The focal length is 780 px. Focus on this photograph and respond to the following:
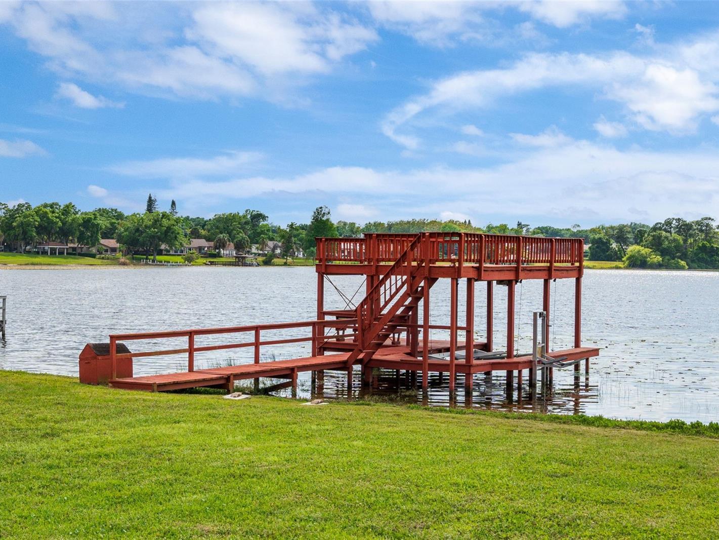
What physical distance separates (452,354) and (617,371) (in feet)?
28.6

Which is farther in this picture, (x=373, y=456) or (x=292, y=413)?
(x=292, y=413)

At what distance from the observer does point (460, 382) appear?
23513 millimetres

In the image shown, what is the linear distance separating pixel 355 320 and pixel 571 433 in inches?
453

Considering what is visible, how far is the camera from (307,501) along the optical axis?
328 inches

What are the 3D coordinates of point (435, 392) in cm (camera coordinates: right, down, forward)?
(205, 329, 2096)

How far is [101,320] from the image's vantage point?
46627mm

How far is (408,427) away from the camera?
12472 millimetres

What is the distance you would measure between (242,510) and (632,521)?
397cm

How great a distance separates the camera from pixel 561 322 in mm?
50045

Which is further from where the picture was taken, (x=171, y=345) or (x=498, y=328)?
(x=498, y=328)

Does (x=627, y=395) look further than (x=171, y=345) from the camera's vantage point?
No

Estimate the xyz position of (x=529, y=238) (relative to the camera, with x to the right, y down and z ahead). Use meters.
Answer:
(4.97, -0.92, 22.80)

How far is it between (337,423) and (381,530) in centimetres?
505

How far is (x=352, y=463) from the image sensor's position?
9.81 metres

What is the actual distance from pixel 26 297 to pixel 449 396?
59.2 meters

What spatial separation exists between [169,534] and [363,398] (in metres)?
12.4

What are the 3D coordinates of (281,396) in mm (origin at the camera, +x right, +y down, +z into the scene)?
(-1766, 2875, 17730)

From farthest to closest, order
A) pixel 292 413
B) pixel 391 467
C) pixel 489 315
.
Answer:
pixel 489 315, pixel 292 413, pixel 391 467

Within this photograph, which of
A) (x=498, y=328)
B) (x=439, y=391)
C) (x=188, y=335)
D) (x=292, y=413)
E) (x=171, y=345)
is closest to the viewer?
(x=292, y=413)

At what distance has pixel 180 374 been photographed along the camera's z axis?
17.8 metres

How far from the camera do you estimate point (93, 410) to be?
1287 cm

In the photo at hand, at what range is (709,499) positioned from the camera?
8.64m
